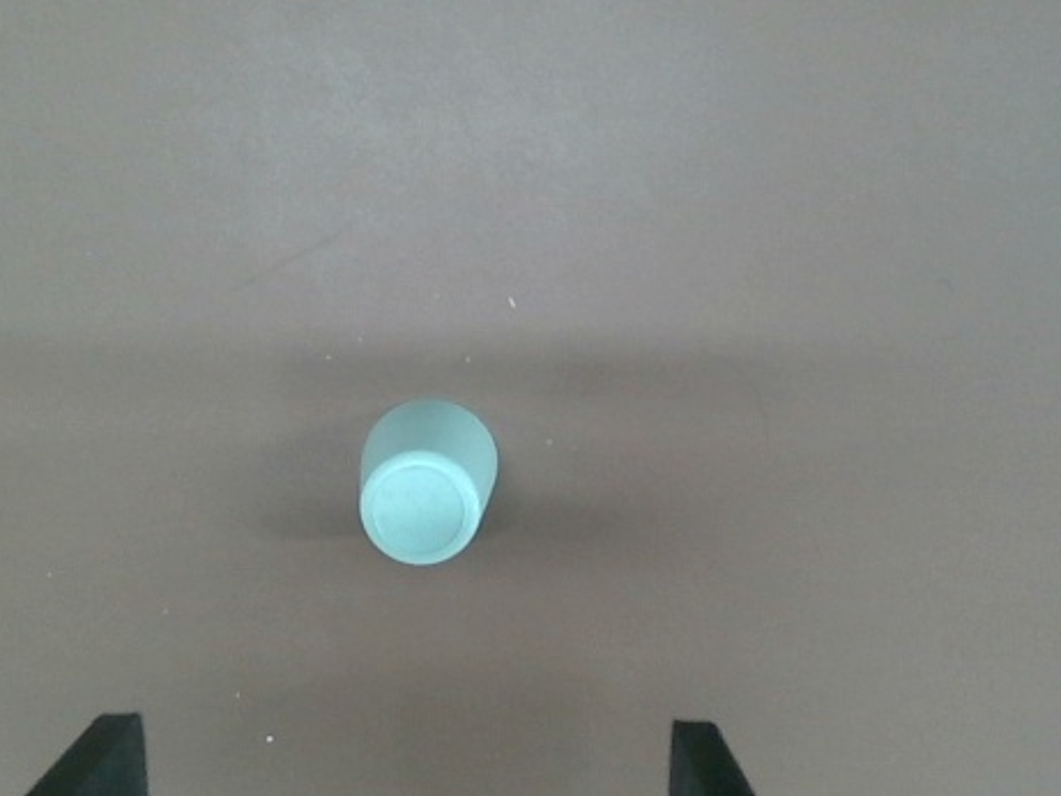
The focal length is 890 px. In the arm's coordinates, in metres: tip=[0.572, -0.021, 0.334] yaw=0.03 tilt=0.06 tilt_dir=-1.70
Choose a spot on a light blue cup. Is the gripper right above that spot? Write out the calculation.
Light blue cup: pixel (431, 461)
Going straight down, the gripper lands at: (453, 433)
Offset right in the image ~ -0.009 m
Offset up in the image ~ -0.007 m
Image right, in the arm's axes = (cos(yaw), sin(yaw)) = (cos(0.03), sin(0.03)) = (1.000, 0.030)
Image up, in the arm's axes = (-sin(yaw), cos(yaw)) = (-0.030, 1.000)
Move = offset right * image right + offset up * image up = -0.009 * (1.000, 0.030) + (-0.007) * (-0.030, 1.000) = (-0.009, -0.007) m
New position = tip + move = (0.572, -0.021) + (-0.009, -0.007) = (0.563, -0.028) m
Length of the move = sqrt((-0.009)**2 + (-0.007)**2) = 0.011 m
Lined up (within 0.02 m)? 0.011 < 0.02, so yes
